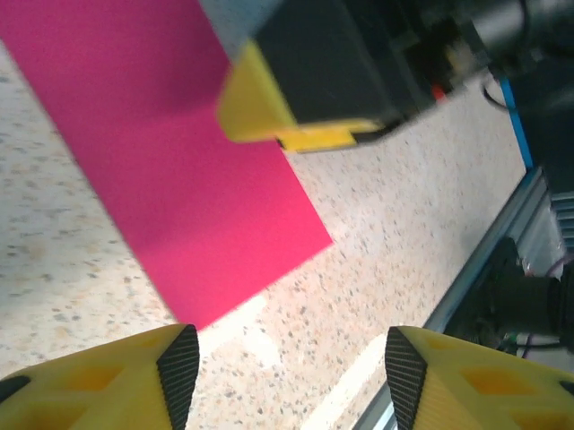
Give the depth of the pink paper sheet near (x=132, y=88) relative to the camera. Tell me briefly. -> The pink paper sheet near (x=132, y=88) appears at a camera distance of 17.9 centimetres.
